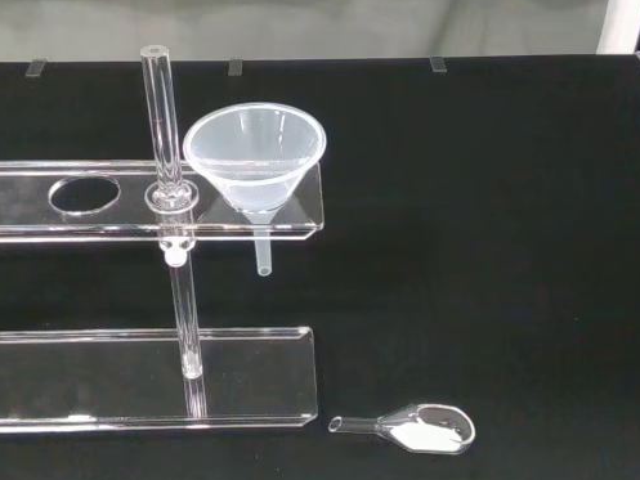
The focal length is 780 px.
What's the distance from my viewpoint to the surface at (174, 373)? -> 629 millimeters
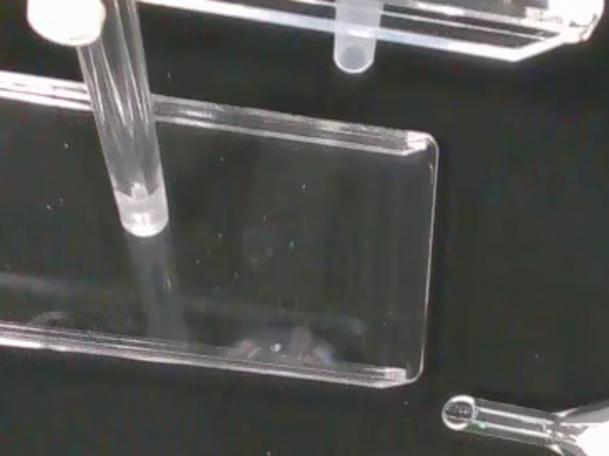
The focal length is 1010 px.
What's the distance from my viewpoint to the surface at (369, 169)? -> 368 millimeters
